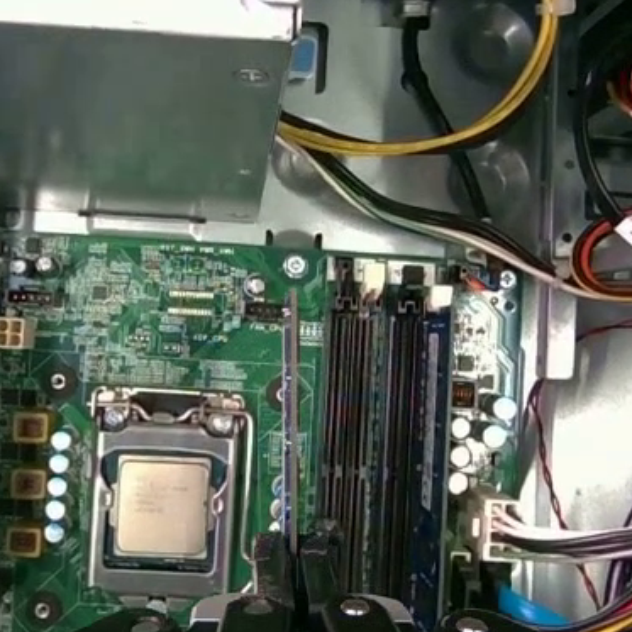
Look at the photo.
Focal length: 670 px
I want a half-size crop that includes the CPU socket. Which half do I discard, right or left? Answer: Right.
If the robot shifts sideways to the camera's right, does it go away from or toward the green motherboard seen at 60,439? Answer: Away from.
